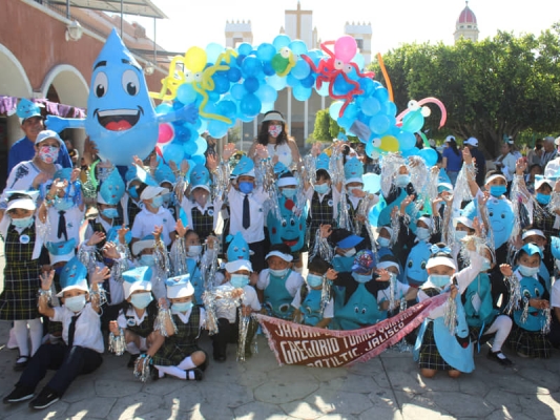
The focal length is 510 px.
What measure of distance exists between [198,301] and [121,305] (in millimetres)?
639

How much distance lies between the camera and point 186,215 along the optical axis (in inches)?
202

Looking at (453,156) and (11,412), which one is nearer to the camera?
(11,412)

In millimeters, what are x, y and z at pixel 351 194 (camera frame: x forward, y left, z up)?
(5225, -728, 155)

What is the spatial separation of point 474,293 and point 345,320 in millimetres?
1071

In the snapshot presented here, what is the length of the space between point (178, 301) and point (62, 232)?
4.20 ft

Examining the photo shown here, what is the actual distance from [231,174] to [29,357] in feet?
7.77

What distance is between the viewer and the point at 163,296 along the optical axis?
160 inches

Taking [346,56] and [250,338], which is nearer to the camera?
[250,338]

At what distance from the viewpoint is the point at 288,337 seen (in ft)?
13.0

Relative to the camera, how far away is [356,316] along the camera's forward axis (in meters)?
4.24

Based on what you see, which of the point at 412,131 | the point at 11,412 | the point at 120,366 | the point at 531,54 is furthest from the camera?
the point at 531,54

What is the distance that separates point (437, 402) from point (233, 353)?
5.42 feet

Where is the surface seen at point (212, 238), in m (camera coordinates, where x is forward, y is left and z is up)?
(4.67, 0.61, -0.26)

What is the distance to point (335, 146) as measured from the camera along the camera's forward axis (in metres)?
5.25

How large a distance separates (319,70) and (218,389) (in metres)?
3.41

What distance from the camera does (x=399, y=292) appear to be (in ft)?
14.2

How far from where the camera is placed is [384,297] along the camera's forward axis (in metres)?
4.31

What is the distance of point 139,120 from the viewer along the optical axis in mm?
5218

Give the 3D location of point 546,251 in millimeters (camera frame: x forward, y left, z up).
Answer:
(4496, -2362, -367)

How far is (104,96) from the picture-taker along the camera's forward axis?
17.0ft

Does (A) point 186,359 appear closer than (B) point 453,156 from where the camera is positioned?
Yes

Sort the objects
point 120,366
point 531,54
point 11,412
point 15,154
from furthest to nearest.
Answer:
point 531,54
point 15,154
point 120,366
point 11,412
